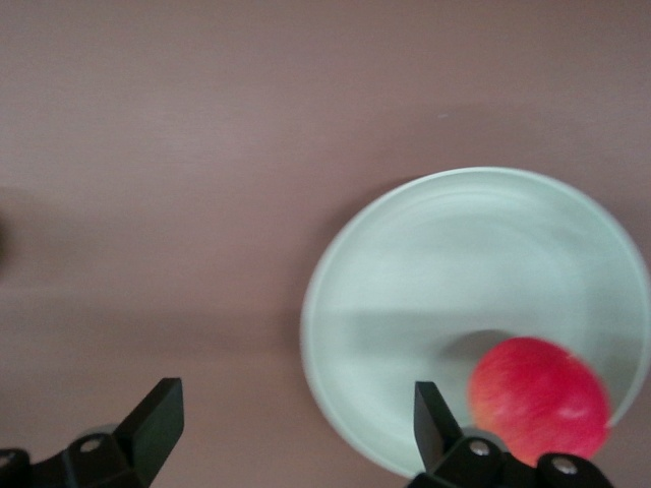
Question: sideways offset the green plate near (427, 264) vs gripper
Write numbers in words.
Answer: Right: eight centimetres

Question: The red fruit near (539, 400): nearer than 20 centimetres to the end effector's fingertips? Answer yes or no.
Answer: Yes

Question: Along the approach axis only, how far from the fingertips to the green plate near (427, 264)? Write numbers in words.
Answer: Eleven centimetres

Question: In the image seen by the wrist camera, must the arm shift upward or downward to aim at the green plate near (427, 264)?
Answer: Up

